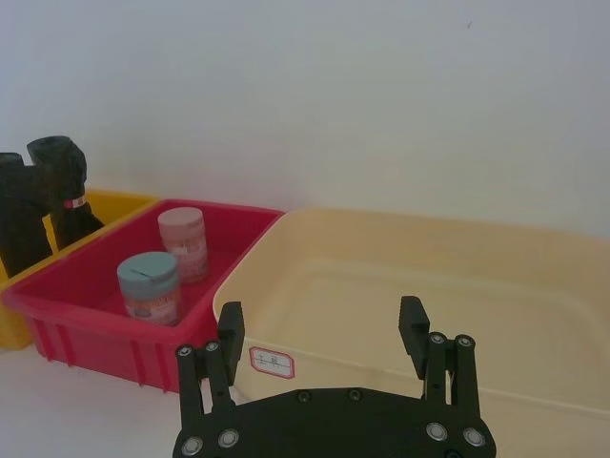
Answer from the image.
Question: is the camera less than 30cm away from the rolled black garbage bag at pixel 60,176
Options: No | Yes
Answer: No

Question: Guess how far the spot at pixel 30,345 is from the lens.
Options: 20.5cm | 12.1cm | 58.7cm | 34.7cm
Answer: 34.7cm

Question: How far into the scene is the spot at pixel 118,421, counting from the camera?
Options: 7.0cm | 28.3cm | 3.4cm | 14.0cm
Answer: 28.3cm

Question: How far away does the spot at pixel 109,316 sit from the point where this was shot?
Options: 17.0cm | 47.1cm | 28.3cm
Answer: 28.3cm

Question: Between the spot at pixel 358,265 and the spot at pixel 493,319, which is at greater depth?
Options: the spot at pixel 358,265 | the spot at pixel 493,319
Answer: the spot at pixel 358,265

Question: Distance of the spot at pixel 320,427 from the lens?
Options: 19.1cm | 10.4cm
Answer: 10.4cm

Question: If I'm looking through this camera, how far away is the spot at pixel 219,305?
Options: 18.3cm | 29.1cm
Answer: 29.1cm

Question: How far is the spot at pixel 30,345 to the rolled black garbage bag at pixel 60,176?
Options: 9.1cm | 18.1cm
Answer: 18.1cm

